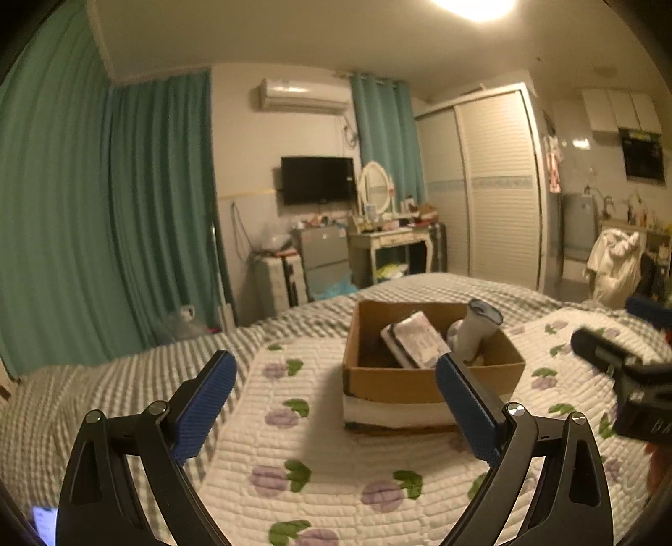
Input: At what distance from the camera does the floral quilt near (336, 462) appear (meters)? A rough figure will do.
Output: 0.25 meters
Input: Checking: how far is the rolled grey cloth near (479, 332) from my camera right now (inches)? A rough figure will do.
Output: 13 inches
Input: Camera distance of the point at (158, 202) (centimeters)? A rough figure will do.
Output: 166 centimeters
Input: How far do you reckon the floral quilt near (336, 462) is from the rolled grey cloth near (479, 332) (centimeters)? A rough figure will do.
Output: 26 centimeters
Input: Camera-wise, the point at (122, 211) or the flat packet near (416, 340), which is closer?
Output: the flat packet near (416, 340)
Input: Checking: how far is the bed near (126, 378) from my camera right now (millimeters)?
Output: 366 millimeters
